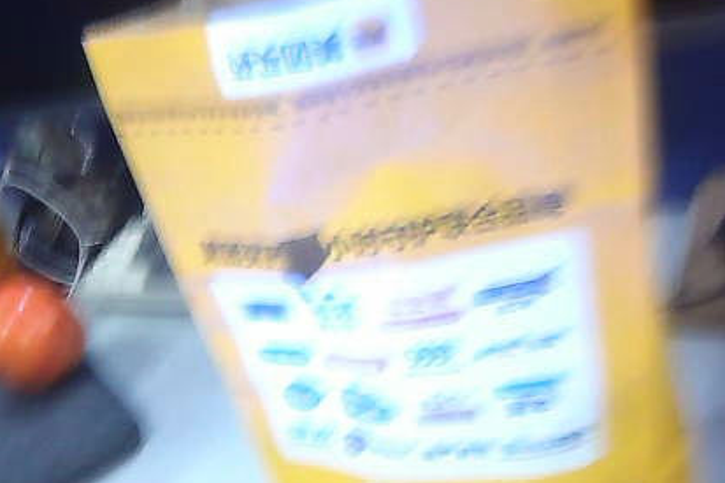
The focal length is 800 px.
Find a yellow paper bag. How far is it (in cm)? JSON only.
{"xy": [385, 143], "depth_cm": 21.1}
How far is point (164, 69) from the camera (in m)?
0.22
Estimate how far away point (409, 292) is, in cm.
23.9
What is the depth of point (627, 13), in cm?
18.8
